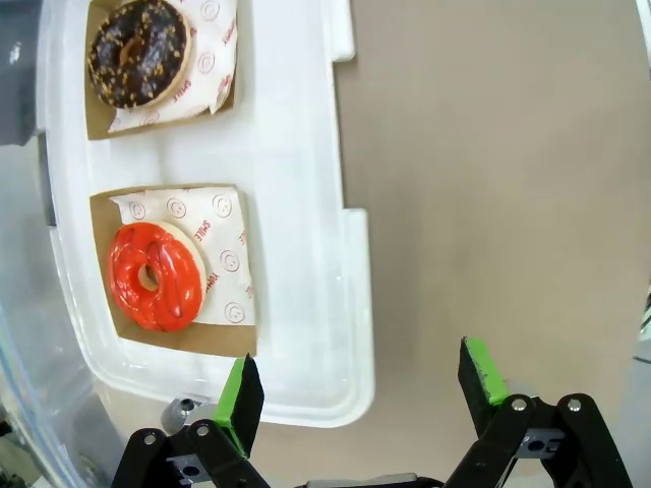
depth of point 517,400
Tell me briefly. Somewhere near 9.1 cm.
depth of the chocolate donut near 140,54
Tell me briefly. Somewhere near 22.3 cm.
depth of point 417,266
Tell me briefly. Somewhere near 26.1 cm.
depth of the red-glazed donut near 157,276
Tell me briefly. Somewhere near 26.1 cm.
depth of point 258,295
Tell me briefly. Somewhere near 28.3 cm.
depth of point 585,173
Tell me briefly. Somewhere near 22.0 cm.
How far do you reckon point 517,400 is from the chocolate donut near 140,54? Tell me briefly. Approximately 30.0 cm.
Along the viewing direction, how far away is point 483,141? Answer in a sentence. Point 483,141 sits about 23.0 cm away.
